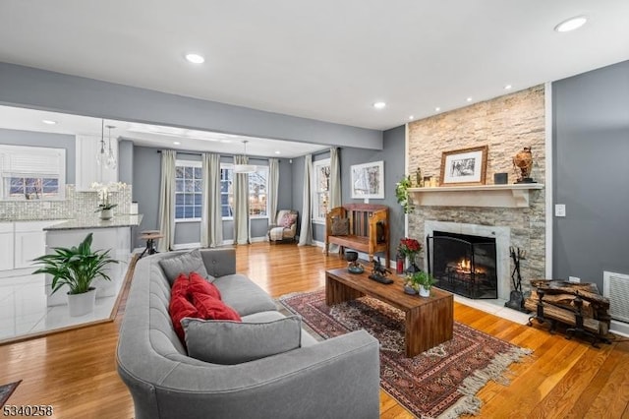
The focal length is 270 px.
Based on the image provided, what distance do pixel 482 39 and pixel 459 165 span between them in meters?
1.97

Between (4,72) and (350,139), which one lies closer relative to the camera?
(4,72)

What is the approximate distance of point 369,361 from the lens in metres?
1.17

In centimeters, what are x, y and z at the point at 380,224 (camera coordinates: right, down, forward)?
(122, 28, 500)

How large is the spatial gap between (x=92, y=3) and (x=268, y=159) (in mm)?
6223

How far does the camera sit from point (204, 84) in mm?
2908

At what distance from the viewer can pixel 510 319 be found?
115 inches

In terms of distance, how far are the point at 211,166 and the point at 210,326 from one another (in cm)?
644

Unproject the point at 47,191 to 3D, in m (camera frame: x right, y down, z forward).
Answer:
(-4.85, -0.33, 4.94)

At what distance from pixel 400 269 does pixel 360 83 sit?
9.90ft

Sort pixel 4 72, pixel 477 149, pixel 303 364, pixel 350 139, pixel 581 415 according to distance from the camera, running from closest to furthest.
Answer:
pixel 303 364, pixel 581 415, pixel 4 72, pixel 477 149, pixel 350 139

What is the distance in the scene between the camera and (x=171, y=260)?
2.49m

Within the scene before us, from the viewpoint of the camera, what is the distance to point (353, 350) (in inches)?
45.0

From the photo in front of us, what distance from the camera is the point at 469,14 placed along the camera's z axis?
1810mm

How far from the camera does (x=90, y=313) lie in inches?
116

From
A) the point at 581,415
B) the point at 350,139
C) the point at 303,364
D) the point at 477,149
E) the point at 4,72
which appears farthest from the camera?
the point at 350,139

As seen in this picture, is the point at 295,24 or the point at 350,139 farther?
the point at 350,139

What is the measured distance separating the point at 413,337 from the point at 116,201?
5697 millimetres

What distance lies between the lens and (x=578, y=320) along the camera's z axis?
8.06 ft

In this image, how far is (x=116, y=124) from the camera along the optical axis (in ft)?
14.2

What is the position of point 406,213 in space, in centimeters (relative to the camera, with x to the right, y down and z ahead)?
(156, 8, 461)

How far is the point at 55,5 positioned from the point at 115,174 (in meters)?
4.16

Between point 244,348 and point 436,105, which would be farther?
point 436,105
